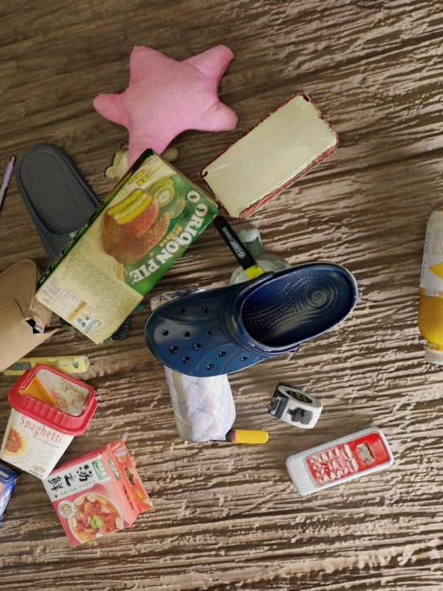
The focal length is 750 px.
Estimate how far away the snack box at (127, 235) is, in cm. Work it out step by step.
Endpoints: (186, 177), (65, 322)
Physical span ≈ 24.3 cm
Apparent span = √((186 - 65)² + (322 - 177)²) = 189 px
Distance = focal length · physical span / apparent span = 750 · 24.3 / 189 = 96.4 cm
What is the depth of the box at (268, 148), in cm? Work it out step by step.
Endpoints: (215, 199), (322, 115)
Physical span ≈ 17.5 cm
Apparent span = √((322 - 215)² + (199 - 115)²) = 136 px
Distance = focal length · physical span / apparent span = 750 · 17.5 / 136 = 96.5 cm
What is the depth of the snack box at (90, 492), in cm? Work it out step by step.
Endpoints: (56, 514), (140, 477)
Physical span ≈ 13.4 cm
Apparent span = √((140 - 56)² + (514 - 477)²) = 92 px
Distance = focal length · physical span / apparent span = 750 · 13.4 / 92 = 109.2 cm
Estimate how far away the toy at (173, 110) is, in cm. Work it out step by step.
Endpoints: (96, 110), (234, 110)
Physical span ≈ 18.2 cm
Apparent span = 234 - 96 = 138 px
Distance = focal length · physical span / apparent span = 750 · 18.2 / 138 = 98.9 cm
